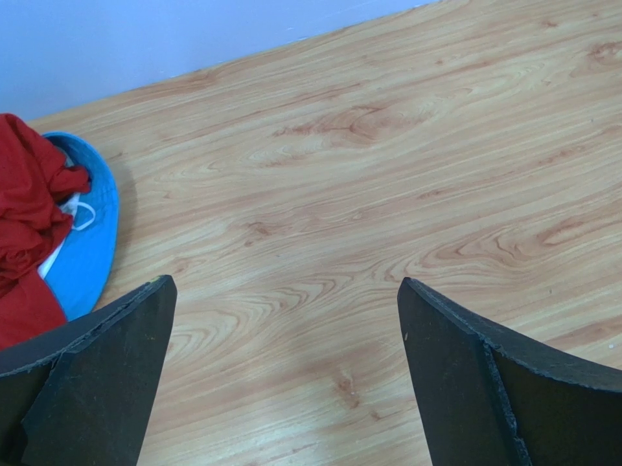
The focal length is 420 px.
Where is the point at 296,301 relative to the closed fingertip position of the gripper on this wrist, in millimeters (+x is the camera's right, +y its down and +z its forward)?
(-6, 46, 261)

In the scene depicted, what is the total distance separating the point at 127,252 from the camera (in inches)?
17.18

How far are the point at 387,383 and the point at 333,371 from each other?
0.05 meters

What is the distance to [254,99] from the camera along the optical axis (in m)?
0.51

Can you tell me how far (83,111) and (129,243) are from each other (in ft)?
0.67

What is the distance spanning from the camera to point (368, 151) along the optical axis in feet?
1.55

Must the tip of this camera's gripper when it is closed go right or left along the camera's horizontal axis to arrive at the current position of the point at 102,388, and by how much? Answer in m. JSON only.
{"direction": "left", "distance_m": 0.037}

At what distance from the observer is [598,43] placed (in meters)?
0.52

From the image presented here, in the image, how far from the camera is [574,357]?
0.09 m

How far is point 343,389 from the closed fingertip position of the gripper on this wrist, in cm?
26.0

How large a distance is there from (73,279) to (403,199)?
342 millimetres

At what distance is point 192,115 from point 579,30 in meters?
0.48

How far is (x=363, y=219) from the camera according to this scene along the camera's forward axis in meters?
0.44

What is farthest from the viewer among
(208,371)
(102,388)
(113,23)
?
(113,23)

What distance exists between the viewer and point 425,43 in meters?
0.53

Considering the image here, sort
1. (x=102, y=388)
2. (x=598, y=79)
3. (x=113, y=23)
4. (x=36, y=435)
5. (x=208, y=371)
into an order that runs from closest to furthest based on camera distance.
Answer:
(x=36, y=435)
(x=102, y=388)
(x=208, y=371)
(x=113, y=23)
(x=598, y=79)

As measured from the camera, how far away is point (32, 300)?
0.37 m

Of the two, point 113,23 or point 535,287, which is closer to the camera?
point 535,287

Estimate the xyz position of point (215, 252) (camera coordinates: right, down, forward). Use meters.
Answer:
(-0.100, 0.021, 0.433)

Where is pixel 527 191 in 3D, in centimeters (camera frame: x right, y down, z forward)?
(22.4, -4.3, 44.7)

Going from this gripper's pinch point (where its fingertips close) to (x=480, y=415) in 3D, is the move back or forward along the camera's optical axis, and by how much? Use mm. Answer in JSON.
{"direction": "back", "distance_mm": 61}

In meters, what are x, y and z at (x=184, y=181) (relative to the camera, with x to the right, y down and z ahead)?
(-0.144, -0.058, 0.468)

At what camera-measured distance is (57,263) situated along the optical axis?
15.53 inches

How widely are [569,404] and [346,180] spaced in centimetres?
40.8

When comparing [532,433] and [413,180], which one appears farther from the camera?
[413,180]

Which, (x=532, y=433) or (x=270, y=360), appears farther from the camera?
(x=270, y=360)
